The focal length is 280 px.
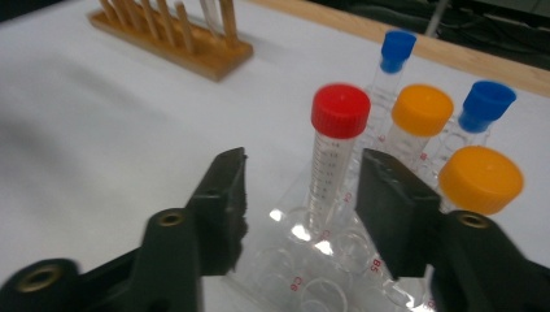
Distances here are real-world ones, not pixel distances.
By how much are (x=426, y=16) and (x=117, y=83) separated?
1921 millimetres

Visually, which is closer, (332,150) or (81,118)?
(332,150)

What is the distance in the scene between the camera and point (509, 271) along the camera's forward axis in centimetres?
5.2

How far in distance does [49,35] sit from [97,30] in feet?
0.201

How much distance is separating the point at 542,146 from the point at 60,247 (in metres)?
0.404

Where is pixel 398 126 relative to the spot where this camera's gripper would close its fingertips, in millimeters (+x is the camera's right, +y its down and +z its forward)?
(42, -20, 3)

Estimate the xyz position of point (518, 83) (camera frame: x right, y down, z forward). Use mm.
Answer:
(295, -88, 337)

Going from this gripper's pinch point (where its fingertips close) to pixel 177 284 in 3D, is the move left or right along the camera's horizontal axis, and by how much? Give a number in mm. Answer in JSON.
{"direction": "left", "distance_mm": 26}

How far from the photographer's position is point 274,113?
282 millimetres

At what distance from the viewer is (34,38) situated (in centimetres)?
37.9

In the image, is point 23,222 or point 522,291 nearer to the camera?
point 522,291

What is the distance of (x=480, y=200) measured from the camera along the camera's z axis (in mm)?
86

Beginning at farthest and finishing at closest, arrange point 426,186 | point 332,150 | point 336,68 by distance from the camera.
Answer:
1. point 336,68
2. point 332,150
3. point 426,186

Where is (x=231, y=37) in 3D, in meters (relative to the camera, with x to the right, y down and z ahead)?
(-0.048, -0.136, 0.320)

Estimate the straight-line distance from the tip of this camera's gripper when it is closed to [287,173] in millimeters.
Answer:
123

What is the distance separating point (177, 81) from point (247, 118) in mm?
104

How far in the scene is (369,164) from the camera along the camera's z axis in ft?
0.307

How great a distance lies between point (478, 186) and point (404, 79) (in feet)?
0.862

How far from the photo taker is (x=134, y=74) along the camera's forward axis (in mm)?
326

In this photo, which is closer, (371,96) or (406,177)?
(406,177)

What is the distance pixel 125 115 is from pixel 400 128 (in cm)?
26.4

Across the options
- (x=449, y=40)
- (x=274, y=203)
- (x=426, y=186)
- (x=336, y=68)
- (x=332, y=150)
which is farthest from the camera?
(x=449, y=40)

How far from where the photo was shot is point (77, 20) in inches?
16.14

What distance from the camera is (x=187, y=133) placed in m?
0.266

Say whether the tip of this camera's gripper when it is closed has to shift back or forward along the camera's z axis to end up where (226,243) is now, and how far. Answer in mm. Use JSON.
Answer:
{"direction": "back", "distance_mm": 36}

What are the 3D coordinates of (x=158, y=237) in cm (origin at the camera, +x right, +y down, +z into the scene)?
(-2.5, 1.8, 6.2)

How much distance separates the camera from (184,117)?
279 mm
